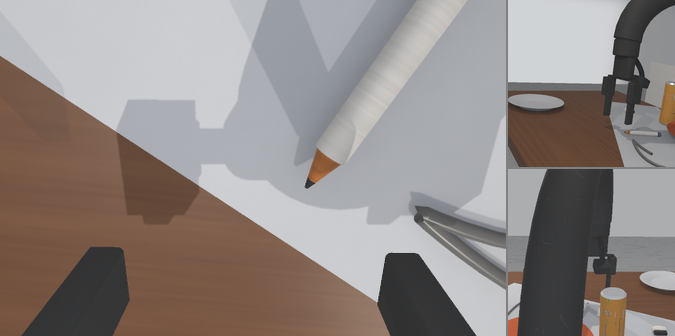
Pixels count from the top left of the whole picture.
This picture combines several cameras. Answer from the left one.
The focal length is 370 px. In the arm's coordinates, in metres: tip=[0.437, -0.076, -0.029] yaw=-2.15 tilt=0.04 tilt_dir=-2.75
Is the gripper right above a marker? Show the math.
Marker: pixel (382, 83)
Where the gripper would land: (252, 215)
Gap right in the picture ≈ 0.038 m
Gap up in the picture ≈ 0.052 m
Picture right, in the arm's axes = (cos(yaw), sin(yaw)) = (cos(-2.15), sin(-2.15)) = (-0.547, -0.837)
Picture up, in the arm's axes = (-sin(yaw), cos(yaw)) = (0.837, -0.547)
Move = gap right × picture right + gap up × picture up = 0.038 × (-0.547, -0.837) + 0.052 × (0.837, -0.547) = (0.023, -0.060) m
New position = tip + move = (0.437, -0.076) + (0.023, -0.060) = (0.460, -0.136) m
Length of the move = √(0.023² + (-0.060)²) = 0.064 m
Lined up (within 0.02 m)? 0.064 ≥ 0.02, so no
